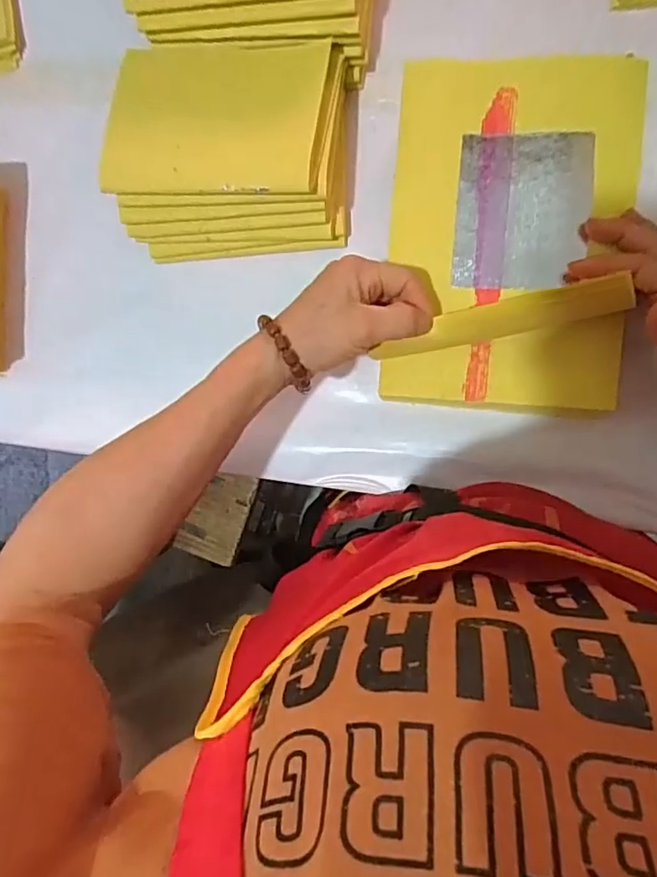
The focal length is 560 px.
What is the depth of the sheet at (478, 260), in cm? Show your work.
Edges: (518, 58), (516, 408)
True span ≈ 22.4 cm
Apparent span = √((518 - 516)² + (408 - 58)²) = 350 px
Distance from the camera = focal length · true span / apparent span = 560 · 22.4 / 350 = 35.8 cm
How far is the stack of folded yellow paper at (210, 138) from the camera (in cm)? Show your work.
Edges: (100, 152), (350, 152)
True span ≈ 18.5 cm
Apparent span = 350 - 100 = 250 px
Distance from the camera = focal length · true span / apparent span = 560 · 18.5 / 250 = 41.4 cm
